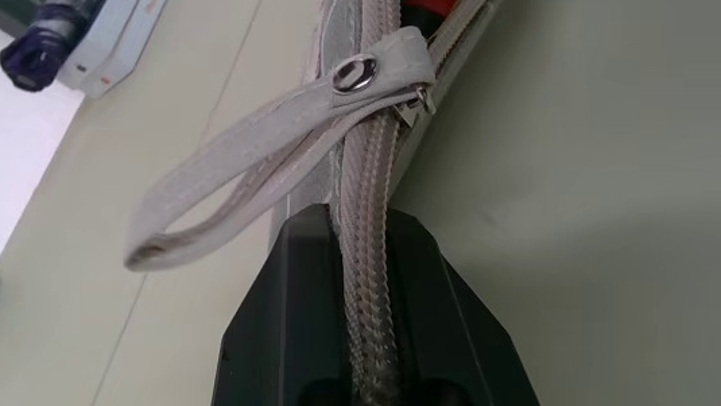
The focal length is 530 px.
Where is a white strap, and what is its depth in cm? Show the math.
Pixel: (278, 145)
Endpoints: (248, 116), (298, 183)
Apparent size = √((298 − 248)² + (183 − 116)²) = 84 px
Real size ≈ 1.4 cm
Distance from the camera = focal length × real size ÷ apparent size = 530 × 1.4 ÷ 84 = 8.8 cm
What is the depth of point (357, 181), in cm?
7.6
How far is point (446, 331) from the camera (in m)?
0.061
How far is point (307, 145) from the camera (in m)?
0.089
